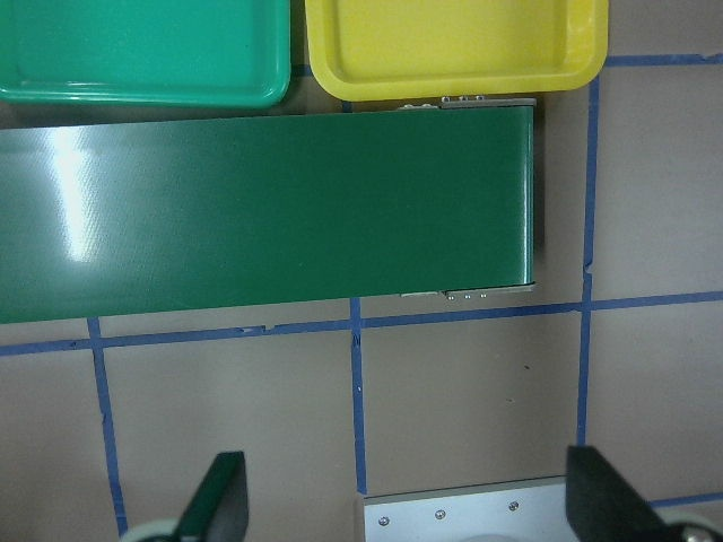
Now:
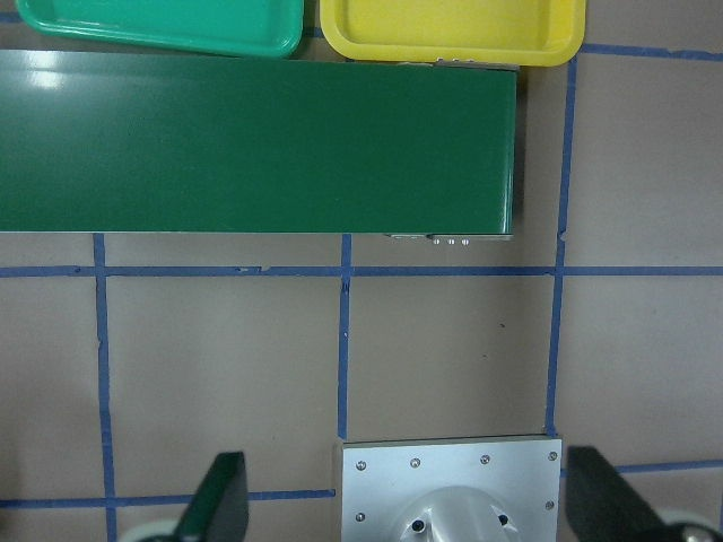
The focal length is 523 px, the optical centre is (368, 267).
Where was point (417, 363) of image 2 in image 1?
[437, 412]
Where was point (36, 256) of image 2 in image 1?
[28, 333]
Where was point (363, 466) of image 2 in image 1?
[386, 522]
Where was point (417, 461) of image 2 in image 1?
[442, 512]
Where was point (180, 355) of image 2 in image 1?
[187, 422]
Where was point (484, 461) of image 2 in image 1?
[512, 507]
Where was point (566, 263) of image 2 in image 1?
[593, 297]
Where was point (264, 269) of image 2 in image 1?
[269, 328]
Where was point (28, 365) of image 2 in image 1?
[32, 442]
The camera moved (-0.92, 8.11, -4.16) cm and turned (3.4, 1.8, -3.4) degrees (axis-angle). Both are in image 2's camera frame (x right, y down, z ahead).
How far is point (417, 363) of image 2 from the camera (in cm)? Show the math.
In image 1: (437, 412)
Lens distortion: small
Without the rotation = (437, 412) rotated by (-3.4, -1.8, 3.4) degrees = (412, 449)
Disparity in y = 449 − 363 = 86 px
Pixels from centre = 449 − 267 = 182 px
Depth = (focal length × move down − pixels from centre × move ahead) / disparity = (523 × 8.11 − 182 × (-4.16)) / 86 = (4241.53 − (-757.12)) / 86 = 4998.65 / 86 = 58.1 cm
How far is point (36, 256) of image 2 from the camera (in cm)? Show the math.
In image 1: (28, 333)
Lens distortion: small
Without the rotation = (28, 333) rotated by (-3.4, -1.8, 3.4) degrees = (-3, 345)
Disparity in y = 345 − 256 = 89 px
Pixels from centre = 345 − 267 = 78 px
Depth = (focal length × move down − pixels from centre × move ahead) / disparity = (523 × 8.11 − 78 × (-4.16)) / 89 = (4241.53 − (-324.48)) / 89 = 4566.01 / 89 = 51.3 cm
